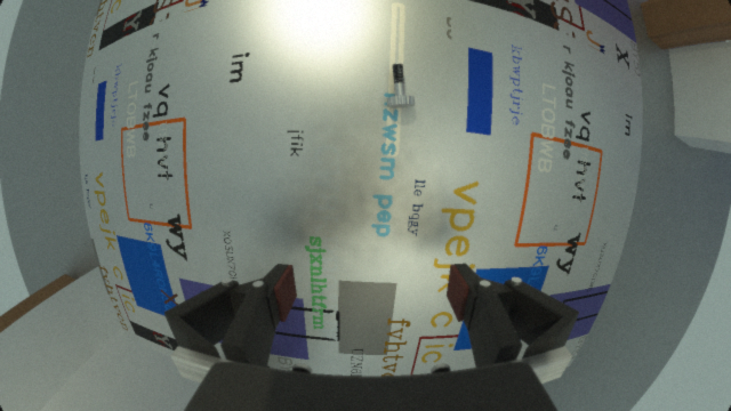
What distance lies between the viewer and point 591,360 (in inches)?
39.69

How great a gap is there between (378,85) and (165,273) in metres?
0.211

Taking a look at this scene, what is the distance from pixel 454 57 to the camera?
0.126 m

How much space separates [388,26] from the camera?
12.2cm

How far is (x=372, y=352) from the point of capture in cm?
17.4

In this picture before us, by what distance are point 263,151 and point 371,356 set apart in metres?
0.165

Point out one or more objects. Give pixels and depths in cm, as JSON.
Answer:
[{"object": "bolt", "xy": [400, 89], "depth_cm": 12.2}]

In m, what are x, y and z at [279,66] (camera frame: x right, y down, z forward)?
(-0.049, -0.079, 0.128)

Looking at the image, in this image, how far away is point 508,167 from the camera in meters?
0.141

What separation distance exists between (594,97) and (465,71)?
0.112 meters

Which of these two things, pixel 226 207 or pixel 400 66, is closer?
pixel 400 66

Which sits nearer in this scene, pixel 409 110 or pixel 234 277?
pixel 409 110

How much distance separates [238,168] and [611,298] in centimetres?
167.9

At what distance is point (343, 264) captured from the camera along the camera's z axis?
0.156m

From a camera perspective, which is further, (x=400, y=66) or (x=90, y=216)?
(x=90, y=216)

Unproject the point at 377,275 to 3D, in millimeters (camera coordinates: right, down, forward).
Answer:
(7, 44, 158)

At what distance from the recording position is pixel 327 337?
171mm

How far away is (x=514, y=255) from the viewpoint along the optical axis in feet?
0.507
